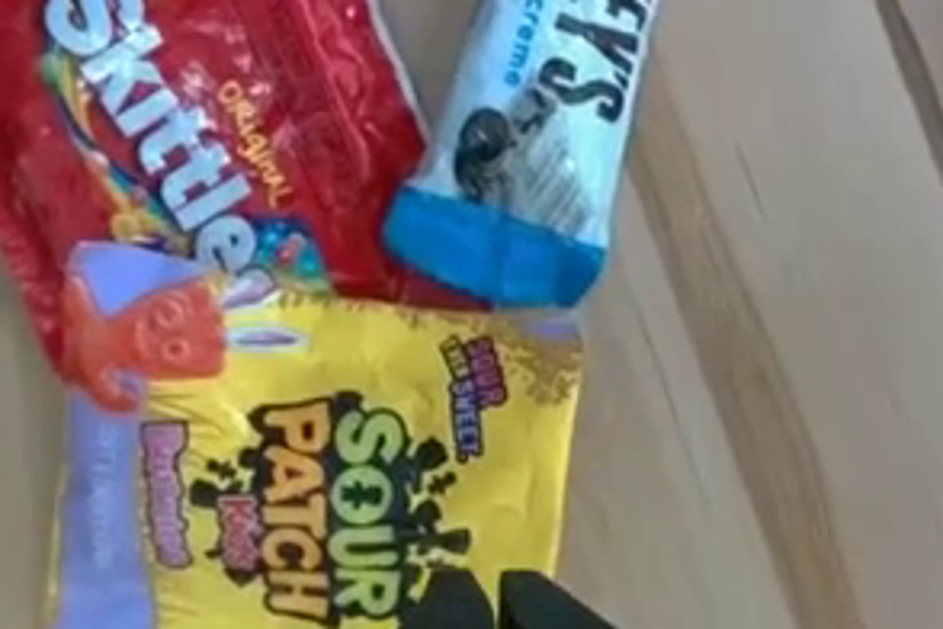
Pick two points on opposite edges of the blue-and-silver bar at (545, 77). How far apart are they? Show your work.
True size ≈ 2.6 cm
Edge pixels: (467, 52), (634, 107)
Size in pixels = sqrt((634 - 467)^2 + (107 - 52)^2) = 176 px
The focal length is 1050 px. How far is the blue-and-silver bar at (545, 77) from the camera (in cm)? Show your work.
Distance = focal length * true size / size in pixels = 1050 * 2.6 / 176 = 15.5 cm
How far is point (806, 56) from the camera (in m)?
0.159
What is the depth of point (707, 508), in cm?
16.1
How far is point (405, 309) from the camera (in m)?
0.161
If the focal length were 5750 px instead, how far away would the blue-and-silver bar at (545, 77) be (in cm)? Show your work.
Distance = focal length * true size / size in pixels = 5750 * 2.6 / 176 = 84.9 cm
